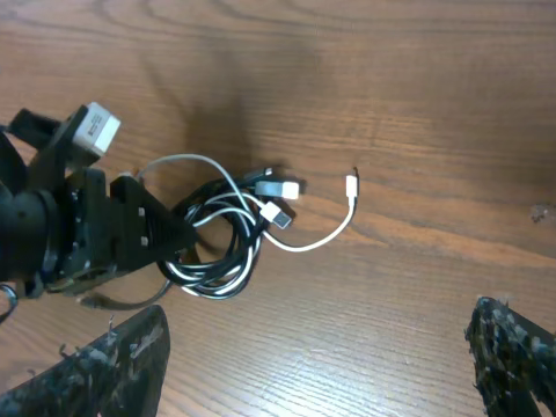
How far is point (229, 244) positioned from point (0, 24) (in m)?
0.566

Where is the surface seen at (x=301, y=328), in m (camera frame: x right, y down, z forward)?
(0.020, 0.098, 0.307)

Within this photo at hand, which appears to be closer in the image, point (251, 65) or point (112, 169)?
point (251, 65)

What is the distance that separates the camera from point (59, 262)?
0.767 feet

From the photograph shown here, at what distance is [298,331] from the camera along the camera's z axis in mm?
308

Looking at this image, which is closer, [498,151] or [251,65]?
[498,151]

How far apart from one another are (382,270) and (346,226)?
0.153 feet

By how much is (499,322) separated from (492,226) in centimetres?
21.6

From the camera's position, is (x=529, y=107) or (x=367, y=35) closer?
(x=529, y=107)

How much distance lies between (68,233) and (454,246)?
262 millimetres

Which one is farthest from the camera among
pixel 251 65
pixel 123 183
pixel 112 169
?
pixel 112 169

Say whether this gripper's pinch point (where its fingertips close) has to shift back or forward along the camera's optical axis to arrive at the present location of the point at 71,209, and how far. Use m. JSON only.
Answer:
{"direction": "forward", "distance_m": 0.144}

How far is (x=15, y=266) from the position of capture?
0.219 m

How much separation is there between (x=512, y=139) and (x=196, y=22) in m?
0.362

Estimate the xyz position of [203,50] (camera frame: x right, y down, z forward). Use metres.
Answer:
(-0.083, -0.177, 0.428)

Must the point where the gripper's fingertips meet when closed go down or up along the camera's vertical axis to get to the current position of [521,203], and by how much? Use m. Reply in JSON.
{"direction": "up", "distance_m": 0.038}

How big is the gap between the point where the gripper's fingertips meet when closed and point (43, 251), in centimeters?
19.5

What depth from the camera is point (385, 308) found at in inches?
11.18

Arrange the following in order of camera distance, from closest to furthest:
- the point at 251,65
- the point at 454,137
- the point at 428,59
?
the point at 454,137 < the point at 428,59 < the point at 251,65

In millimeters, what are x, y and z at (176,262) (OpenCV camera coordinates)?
(-89, 48, 343)

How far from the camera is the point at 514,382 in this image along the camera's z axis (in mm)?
72

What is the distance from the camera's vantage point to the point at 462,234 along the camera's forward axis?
273 millimetres

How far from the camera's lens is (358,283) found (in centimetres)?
29.7

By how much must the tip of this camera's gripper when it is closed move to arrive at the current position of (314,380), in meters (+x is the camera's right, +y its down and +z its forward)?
(0.021, 0.100, 0.198)

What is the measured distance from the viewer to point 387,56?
0.335m

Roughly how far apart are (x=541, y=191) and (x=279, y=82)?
0.822 feet

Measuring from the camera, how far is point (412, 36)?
0.329 metres
